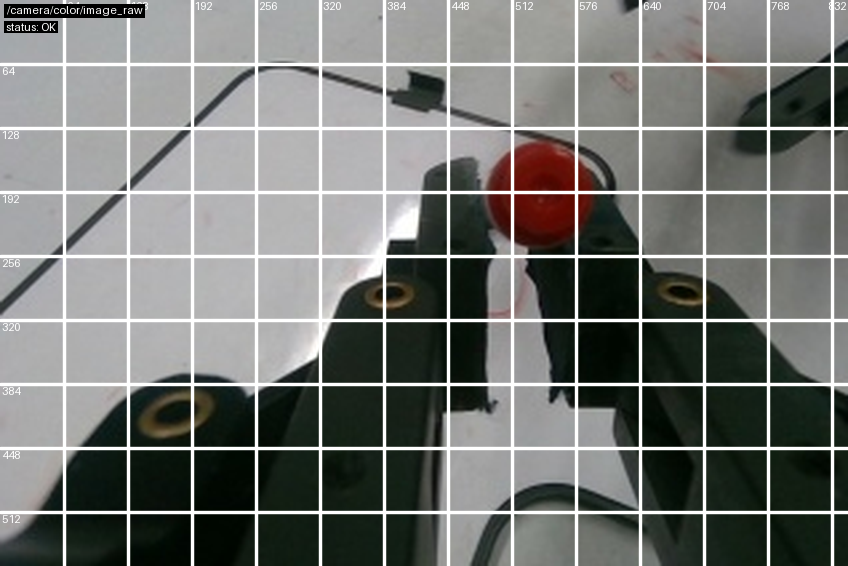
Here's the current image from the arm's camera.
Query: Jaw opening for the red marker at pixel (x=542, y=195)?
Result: 1.5 cm.
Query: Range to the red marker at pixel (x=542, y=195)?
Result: 8.7 cm.
